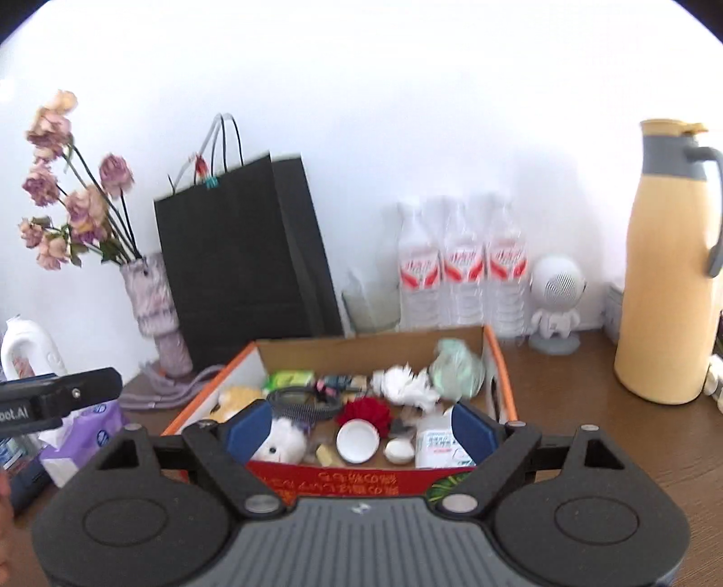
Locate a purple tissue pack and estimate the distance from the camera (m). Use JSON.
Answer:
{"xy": [86, 433], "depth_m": 0.308}

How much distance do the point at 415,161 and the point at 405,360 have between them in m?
0.285

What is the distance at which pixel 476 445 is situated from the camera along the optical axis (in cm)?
10.6

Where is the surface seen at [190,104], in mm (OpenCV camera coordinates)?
(-323, -411, 465)

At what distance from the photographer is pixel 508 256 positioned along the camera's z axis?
0.416 m

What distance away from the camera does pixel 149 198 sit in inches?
22.03

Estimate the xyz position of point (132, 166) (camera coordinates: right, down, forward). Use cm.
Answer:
(-49.6, -34.1, 53.7)

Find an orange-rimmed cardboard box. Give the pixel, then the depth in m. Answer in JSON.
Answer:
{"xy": [362, 481], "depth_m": 0.230}

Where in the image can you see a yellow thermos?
[668,293]

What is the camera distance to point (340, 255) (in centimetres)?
53.0

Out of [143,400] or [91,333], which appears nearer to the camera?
[143,400]

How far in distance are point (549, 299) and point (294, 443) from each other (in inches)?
14.69

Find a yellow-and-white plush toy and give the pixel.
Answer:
[237, 401]

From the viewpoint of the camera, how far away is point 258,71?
0.422m

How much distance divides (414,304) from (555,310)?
209 millimetres

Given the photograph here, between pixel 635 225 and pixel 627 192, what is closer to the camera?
pixel 635 225

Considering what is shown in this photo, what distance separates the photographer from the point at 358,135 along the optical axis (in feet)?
1.456

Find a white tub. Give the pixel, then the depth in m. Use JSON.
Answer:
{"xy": [435, 445], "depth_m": 0.264}

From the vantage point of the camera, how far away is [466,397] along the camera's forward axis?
14.08 inches

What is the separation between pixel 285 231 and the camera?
1.339 ft

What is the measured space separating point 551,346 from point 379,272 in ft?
0.949

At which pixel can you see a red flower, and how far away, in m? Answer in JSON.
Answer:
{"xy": [364, 410], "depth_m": 0.349}

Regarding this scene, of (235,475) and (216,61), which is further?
(216,61)
